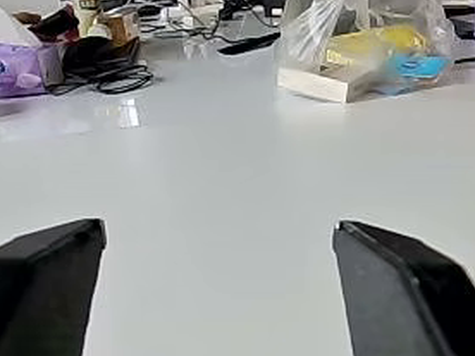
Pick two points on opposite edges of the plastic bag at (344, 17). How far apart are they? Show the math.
True size ≈ 19.5 cm
Edges: (286, 2), (454, 46)
Size in the image = sqrt((454 - 286)^2 + (46 - 2)^2) = 174 px
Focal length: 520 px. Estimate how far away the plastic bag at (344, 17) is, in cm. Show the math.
Distance = focal length * true size / size in the image = 520 * 19.5 / 174 = 58.3 cm
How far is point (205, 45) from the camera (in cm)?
89.7
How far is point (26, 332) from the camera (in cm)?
6.8
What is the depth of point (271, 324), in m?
0.25
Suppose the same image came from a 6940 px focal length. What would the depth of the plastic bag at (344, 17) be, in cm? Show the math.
Distance = focal length * true size / size in the image = 6940 * 19.5 / 174 = 777.8 cm
